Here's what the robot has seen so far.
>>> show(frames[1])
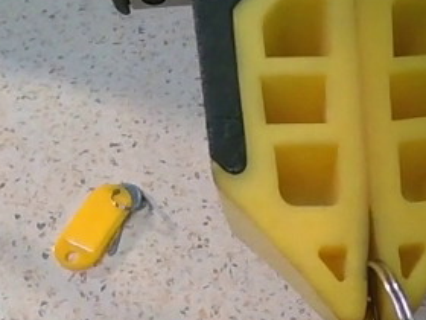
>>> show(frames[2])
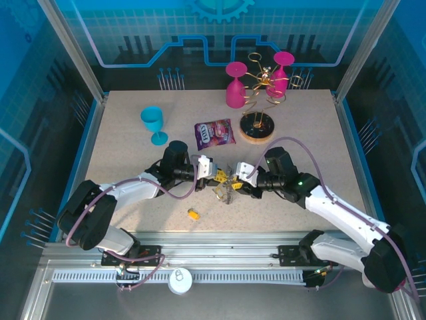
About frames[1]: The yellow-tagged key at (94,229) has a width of 2.5 centimeters.
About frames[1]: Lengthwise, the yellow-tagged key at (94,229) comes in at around 5.1 centimeters.
